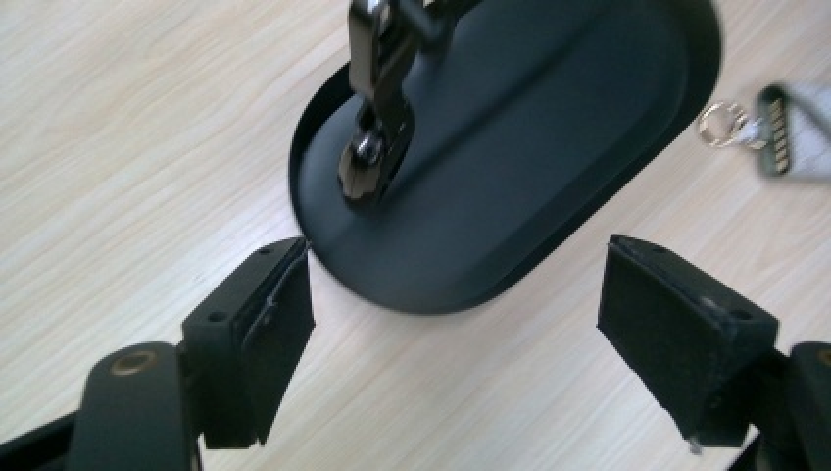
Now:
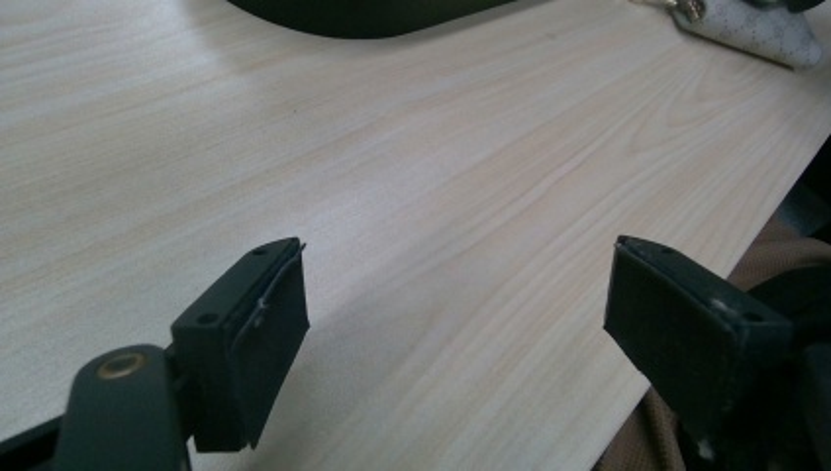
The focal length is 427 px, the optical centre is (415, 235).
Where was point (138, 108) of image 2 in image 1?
[335, 413]
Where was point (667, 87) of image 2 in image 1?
[729, 261]
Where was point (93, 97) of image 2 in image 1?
[309, 412]
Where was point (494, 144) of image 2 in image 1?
[566, 376]
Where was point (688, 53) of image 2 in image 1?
[765, 203]
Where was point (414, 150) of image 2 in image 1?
[508, 398]
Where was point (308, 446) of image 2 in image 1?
out of view
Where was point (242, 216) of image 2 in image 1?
out of view
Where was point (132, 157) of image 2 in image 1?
[342, 451]
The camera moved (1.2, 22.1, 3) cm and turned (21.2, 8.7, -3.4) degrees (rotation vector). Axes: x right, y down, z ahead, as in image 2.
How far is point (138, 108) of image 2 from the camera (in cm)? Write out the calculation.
Same point in image 1: (335, 413)
Lens distortion: small
Without the rotation = (335, 413) rotated by (-21.2, -8.7, 3.4) degrees = (211, 653)
Shift in y = 653 - 108 = 545 px
Pixels from centre = 653 - 235 = 418 px
Depth = (focal length × move down - pixels from centre × move ahead) / shift = (427 × 22.1 - 418 × 3) / 545 = (9436.7 - 1254) / 545 = 8182.7 / 545 = 15.0 cm
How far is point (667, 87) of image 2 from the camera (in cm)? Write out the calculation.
Same point in image 1: (729, 261)
Lens distortion: small
Without the rotation = (729, 261) rotated by (-21.2, -8.7, 3.4) degrees = (656, 438)
Shift in y = 438 - 87 = 351 px
Pixels from centre = 438 - 235 = 203 px
Depth = (focal length × move down - pixels from centre × move ahead) / shift = (427 × 22.1 - 203 × 3) / 351 = (9436.7 - 609) / 351 = 8827.7 / 351 = 25.2 cm
